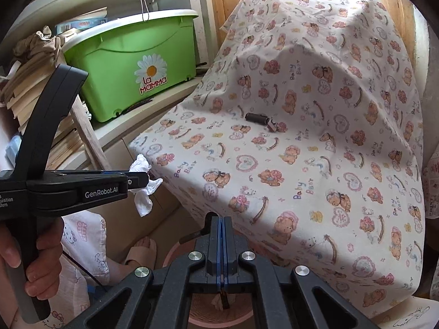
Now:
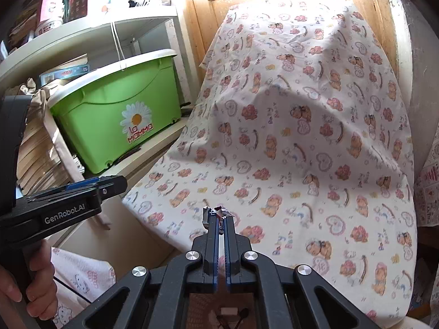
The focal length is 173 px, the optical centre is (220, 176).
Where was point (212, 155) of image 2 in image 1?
[229, 106]
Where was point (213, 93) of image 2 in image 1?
[233, 51]
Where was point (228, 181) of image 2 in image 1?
[244, 129]
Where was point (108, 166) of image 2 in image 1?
[116, 115]
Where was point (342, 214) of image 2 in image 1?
[358, 174]
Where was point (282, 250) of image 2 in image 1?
[303, 195]
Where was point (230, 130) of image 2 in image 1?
[250, 82]
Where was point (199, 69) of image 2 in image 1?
[219, 32]
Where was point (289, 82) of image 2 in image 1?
[313, 44]
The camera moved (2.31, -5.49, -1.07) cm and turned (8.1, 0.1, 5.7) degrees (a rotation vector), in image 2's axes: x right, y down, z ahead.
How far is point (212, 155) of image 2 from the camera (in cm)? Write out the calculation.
Same point in image 1: (229, 106)
Lens distortion: too large to triangulate
Depth by eye ≈ 39.2 cm
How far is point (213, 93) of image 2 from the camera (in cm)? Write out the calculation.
Same point in image 1: (233, 51)
Lens distortion: too large to triangulate
Depth by eye ≈ 42.0 cm
